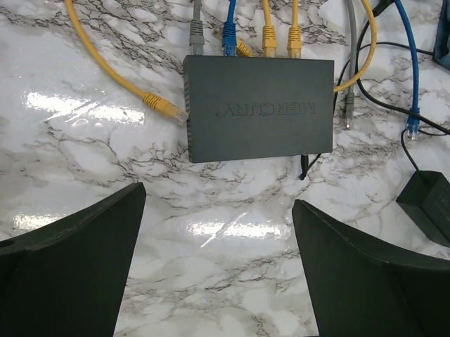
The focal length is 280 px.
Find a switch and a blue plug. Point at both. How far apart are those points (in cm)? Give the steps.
Switch: pixel (259, 108), depth ≈ 27.5 cm
Blue plug: pixel (230, 36), depth ≈ 26.4 cm
Difference in the image plane ≈ 7.4 cm
Depth difference = 27.5 − 26.4 = 1.1 cm
Distance = √(difference in the image plane² + depth difference²) = √(7.4² + 1.1²) = 7.5 cm
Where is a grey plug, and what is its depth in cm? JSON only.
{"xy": [197, 31], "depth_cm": 25.5}
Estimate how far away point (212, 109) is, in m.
0.260
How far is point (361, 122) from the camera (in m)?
0.352
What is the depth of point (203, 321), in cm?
30.9
